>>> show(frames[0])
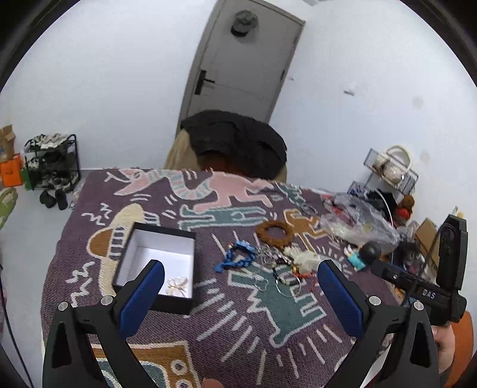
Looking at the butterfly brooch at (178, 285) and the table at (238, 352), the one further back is the butterfly brooch.
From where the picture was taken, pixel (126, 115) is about 48.3 inches away.
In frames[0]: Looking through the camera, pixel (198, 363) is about 6.6 inches away.
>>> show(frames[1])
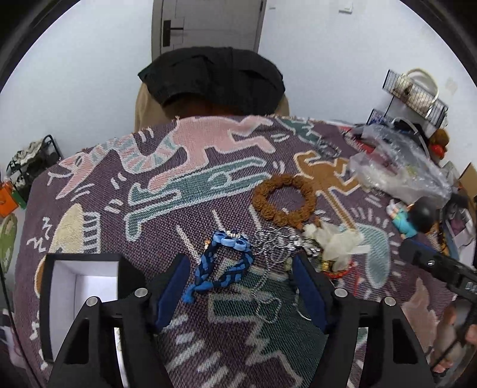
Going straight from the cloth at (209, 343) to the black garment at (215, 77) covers 24.4 inches.
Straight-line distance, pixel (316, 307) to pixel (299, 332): 4.5 inches.
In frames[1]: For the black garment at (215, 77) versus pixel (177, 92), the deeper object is the black garment at (215, 77).
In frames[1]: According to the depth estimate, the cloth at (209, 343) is 5.3 inches from the camera.
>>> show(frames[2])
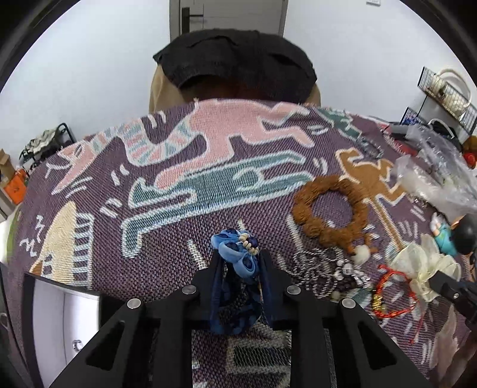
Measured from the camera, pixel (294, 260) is 5.9 inches away.
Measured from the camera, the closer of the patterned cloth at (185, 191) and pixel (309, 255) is pixel (309, 255).
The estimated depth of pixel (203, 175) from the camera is 7.9 inches.
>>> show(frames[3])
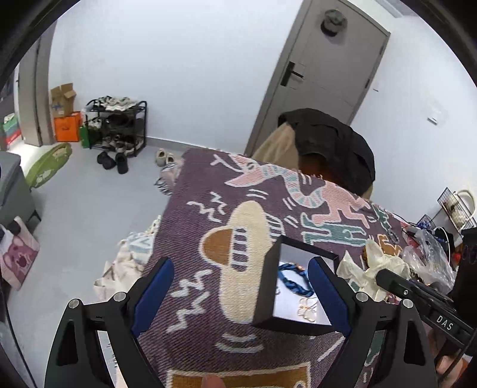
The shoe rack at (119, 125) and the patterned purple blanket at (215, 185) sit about 60.4 inches from each other.
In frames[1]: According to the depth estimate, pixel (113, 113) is 43.0 inches from the camera.
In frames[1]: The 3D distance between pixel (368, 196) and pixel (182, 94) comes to 20.3 inches.
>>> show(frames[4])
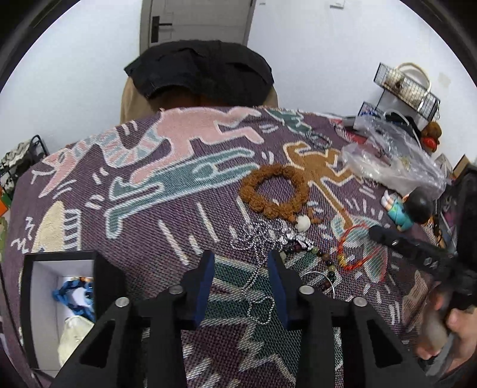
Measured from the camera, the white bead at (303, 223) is 7.8 inches away.
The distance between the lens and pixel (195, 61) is 15.8 inches.
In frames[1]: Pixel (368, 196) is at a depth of 11.4 inches.
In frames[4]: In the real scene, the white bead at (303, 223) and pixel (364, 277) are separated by 4.4 inches, point to point.
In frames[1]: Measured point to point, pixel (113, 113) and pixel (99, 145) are 51.5 inches apart.
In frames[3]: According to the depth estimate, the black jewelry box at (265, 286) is 8.5 inches from the camera.
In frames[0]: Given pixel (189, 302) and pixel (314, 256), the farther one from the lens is pixel (314, 256).
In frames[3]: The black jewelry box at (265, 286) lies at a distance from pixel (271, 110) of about 61.6 inches.
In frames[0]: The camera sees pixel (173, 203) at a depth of 16.1 inches.
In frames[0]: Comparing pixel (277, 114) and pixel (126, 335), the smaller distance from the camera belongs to pixel (126, 335).
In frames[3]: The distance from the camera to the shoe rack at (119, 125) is 49.8 inches.
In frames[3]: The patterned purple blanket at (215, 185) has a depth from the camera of 14.2 inches.
